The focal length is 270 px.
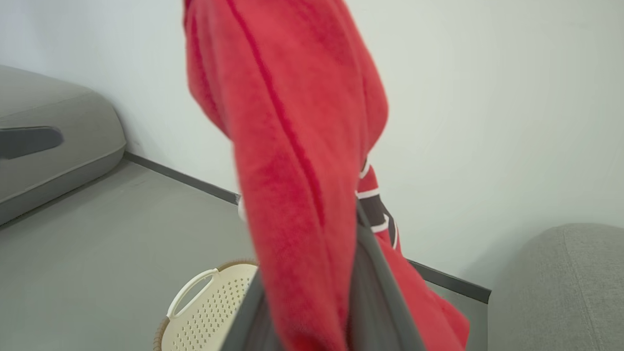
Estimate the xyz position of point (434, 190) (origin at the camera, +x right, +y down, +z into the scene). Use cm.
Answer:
(24.8, 3.0, 55.7)

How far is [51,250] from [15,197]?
20.8cm

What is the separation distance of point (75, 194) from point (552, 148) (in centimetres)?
132.3

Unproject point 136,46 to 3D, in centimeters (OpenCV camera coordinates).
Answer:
(-52.0, -38.2, 78.9)

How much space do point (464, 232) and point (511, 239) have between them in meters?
0.080

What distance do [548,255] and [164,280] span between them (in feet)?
2.528

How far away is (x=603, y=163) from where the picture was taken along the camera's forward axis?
394 mm

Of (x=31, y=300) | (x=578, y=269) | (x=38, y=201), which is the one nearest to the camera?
(x=578, y=269)

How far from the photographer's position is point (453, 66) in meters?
0.437

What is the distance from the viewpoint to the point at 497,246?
1.792 feet

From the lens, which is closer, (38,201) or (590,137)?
(590,137)

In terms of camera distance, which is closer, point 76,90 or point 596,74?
point 596,74

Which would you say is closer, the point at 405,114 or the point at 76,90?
the point at 405,114

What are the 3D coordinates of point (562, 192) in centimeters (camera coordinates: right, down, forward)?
(41.0, 2.8, 44.1)

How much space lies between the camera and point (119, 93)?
93.8 centimetres

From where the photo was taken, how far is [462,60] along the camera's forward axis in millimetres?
427

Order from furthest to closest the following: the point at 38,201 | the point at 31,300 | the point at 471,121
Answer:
1. the point at 38,201
2. the point at 31,300
3. the point at 471,121

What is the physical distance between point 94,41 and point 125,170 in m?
0.471

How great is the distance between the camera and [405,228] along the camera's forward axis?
637 mm

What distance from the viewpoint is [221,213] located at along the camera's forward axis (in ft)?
2.900

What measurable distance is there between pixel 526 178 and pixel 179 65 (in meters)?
0.838

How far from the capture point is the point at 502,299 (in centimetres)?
45.0

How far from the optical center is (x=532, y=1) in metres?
0.355
